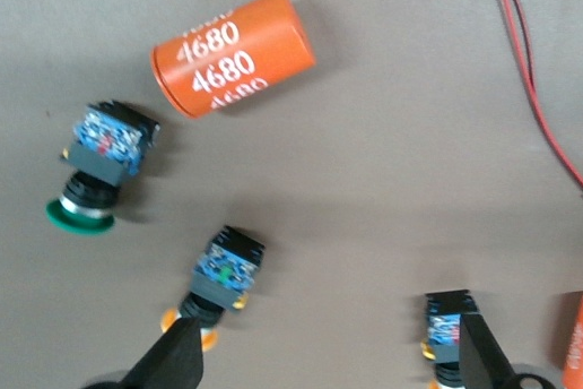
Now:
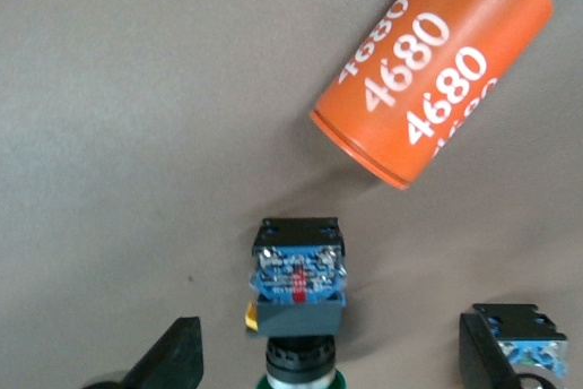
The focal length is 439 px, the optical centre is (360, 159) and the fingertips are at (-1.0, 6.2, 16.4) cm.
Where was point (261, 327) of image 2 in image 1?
[69, 158]
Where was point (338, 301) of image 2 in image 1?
[122, 165]
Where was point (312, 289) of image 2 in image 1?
[110, 150]
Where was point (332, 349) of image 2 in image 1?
[112, 199]
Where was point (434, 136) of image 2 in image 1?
[211, 93]
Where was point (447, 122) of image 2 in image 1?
[222, 89]
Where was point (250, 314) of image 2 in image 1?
[67, 148]
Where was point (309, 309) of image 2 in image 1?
[103, 160]
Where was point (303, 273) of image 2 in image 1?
[109, 137]
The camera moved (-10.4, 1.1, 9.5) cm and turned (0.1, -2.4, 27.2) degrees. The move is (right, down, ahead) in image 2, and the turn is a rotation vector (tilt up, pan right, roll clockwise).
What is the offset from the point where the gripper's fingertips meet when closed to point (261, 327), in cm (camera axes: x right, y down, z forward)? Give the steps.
Match in image 1: (69, 158)
Lens distortion: small
With the camera's turn undone = (69, 158) rotated by (-0.1, 2.4, -27.2) degrees = (125, 284)
Shift in x = 125 - 261 = -136 px
Pixels from centre = 125 - 360 = -235 px
Depth = (focal length * move right - pixels from centre * move ahead) / shift = (439 * (-10.4) - (-235) * 9.5) / (-136) = (-4565.6 - (-2232.5)) / (-136) = -2333.1 / (-136) = 17.2 cm
Right of the camera = (x - centre x) * depth / focal length = (261 - 360) * 17.2 / 439 = -3.9 cm
Down from the camera = (y - centre y) * depth / focal length = (327 - 159) * 17.2 / 439 = 6.6 cm
From the fingertips = (right, down, depth) - fingertips = (-3.9, 6.6, 17.2) - (-1.0, 6.2, 16.4) = (-2.9, 0.4, 0.8) cm
Between the fingers? maybe
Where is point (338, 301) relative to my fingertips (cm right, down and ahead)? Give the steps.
Match in image 1: (122, 165)
Lens distortion: small
With the camera's turn undone = (122, 165) rotated by (-0.1, 2.4, -27.2) degrees = (173, 267)
Shift in x = 173 - 338 = -165 px
Pixels from centre = 173 - 360 = -187 px
Depth = (focal length * move right - pixels from centre * move ahead) / shift = (439 * (-10.4) - (-187) * 9.5) / (-165) = (-4565.6 - (-1776.5)) / (-165) = -2789.1 / (-165) = 16.9 cm
Right of the camera = (x - centre x) * depth / focal length = (338 - 360) * 16.9 / 439 = -0.8 cm
Down from the camera = (y - centre y) * depth / focal length = (301 - 159) * 16.9 / 439 = 5.5 cm
From the fingertips = (right, down, depth) - fingertips = (-0.8, 5.5, 16.9) - (-1.0, 6.2, 16.4) = (0.2, -0.7, 0.5) cm
Between the fingers? maybe
